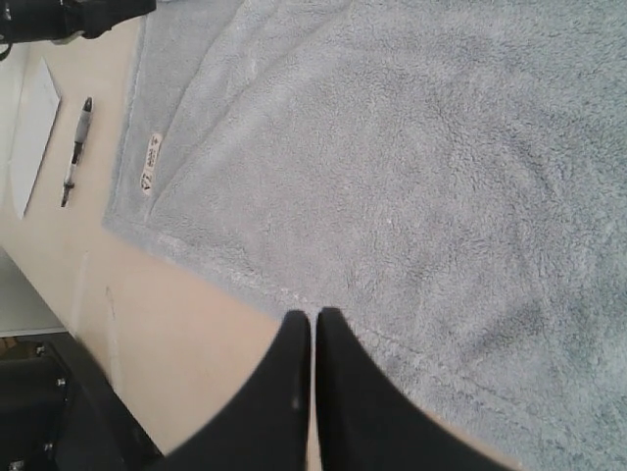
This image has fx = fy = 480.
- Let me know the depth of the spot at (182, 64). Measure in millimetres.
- Roughly 421 millimetres.
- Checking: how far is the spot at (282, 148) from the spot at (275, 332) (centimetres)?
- Roughly 11.7 centimetres.
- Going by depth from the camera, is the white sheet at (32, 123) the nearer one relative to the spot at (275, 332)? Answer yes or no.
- No.
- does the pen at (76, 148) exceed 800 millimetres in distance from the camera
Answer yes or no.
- No.
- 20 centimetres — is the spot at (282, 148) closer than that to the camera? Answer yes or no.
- No.
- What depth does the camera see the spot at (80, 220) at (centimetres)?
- Roughly 54.7 centimetres.
